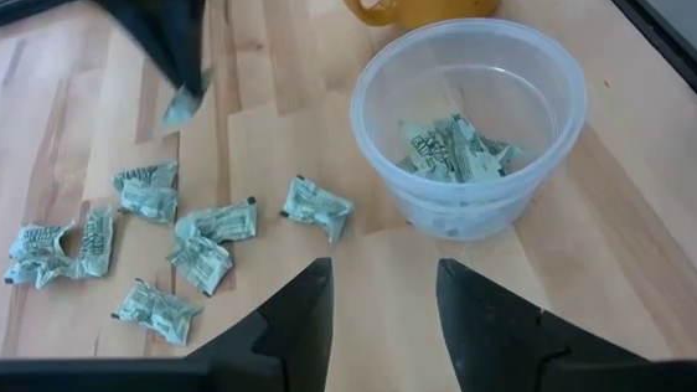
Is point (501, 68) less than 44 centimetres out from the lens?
Yes.
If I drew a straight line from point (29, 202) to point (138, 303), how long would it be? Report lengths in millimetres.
173 millimetres or so.
